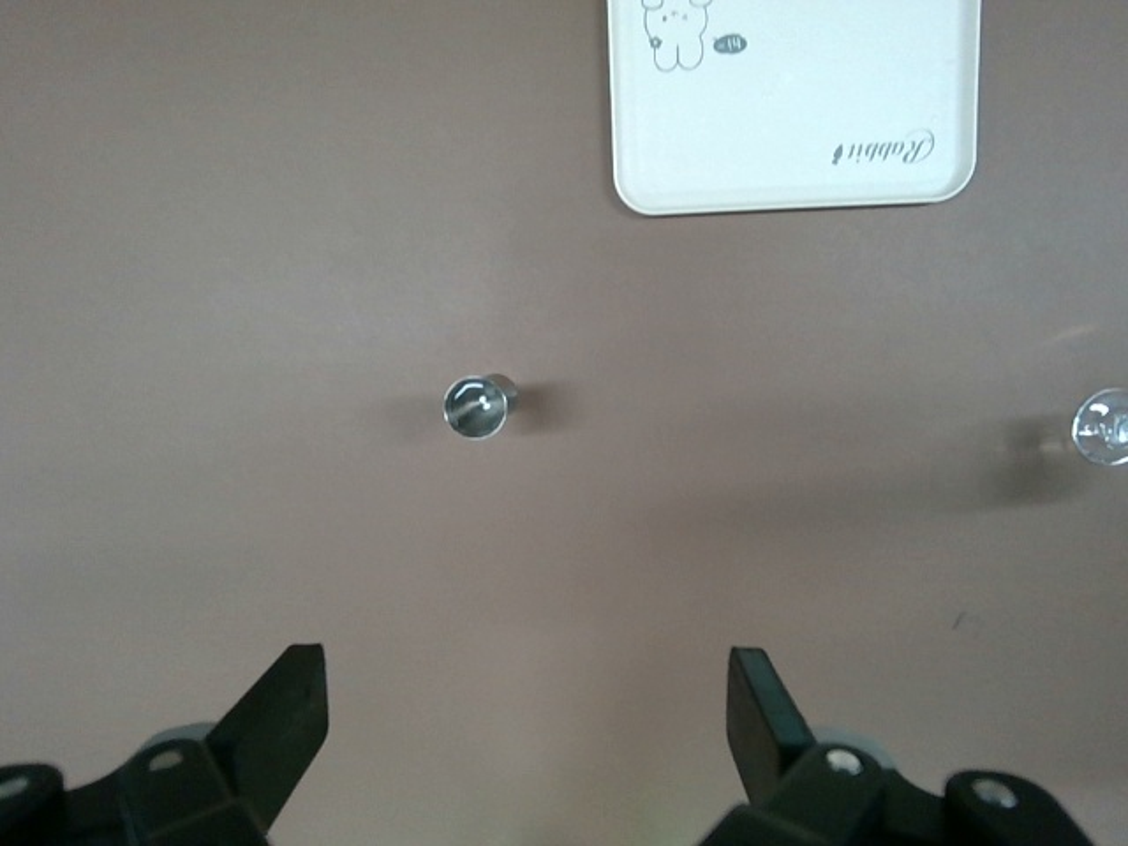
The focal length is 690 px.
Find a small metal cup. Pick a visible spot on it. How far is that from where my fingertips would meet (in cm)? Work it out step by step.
Where the fingertips would meet: at (526, 688), depth ≈ 16.4 cm
Small metal cup: at (476, 406), depth ≈ 52.0 cm
Forward = object depth - fingertip depth = 52.0 - 16.4 = 35.6 cm
Right of the fingertips ≈ -6.0 cm
Down from the fingertips ≈ -8.1 cm
Total distance = sqrt(forward^2 + right^2 + down^2) = sqrt(35.6^2 + (-6.0)^2 + (-8.1)^2) = 37.0 cm
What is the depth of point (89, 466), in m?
0.64
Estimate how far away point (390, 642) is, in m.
0.66
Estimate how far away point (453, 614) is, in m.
0.65
